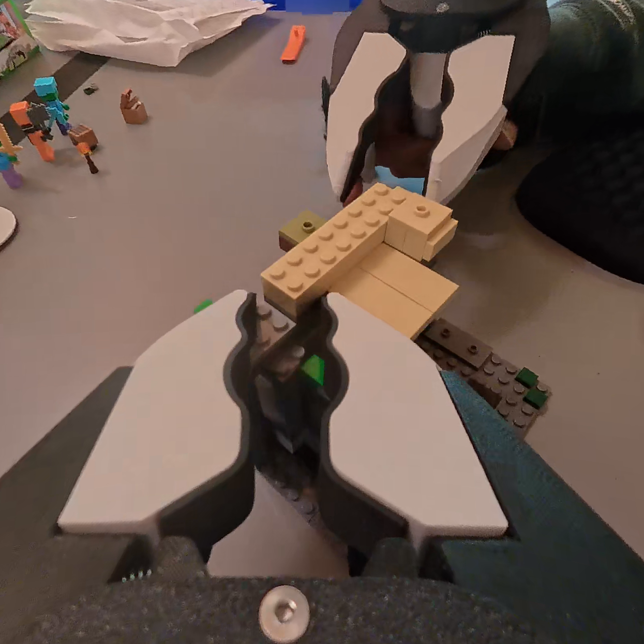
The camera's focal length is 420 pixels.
Operator: Point (281, 318): less than 30cm from camera?
Robot: Yep
Operator: Find the distance between point (20, 79) and the camera.
Robot: 44cm
Operator: Does the camera see point (574, 208) from a shorter distance than point (573, 405)?
Robot: Nope
Operator: How far is point (51, 161) from where the picture was taken?
Robot: 34cm
Operator: Which of the two, point (254, 190) or point (90, 9), is further from the camera?
Robot: Point (90, 9)
